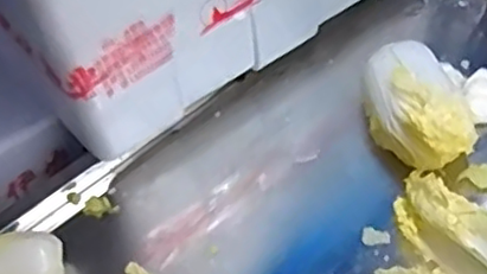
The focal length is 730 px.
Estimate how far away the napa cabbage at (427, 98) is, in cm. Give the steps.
Edges: (419, 42), (420, 171)
Actual size ≈ 11.7 cm
Apparent size = √((420 - 419)² + (171 - 42)²) = 129 px
Distance = focal length × actual size / apparent size = 730 × 11.7 / 129 = 66.2 cm
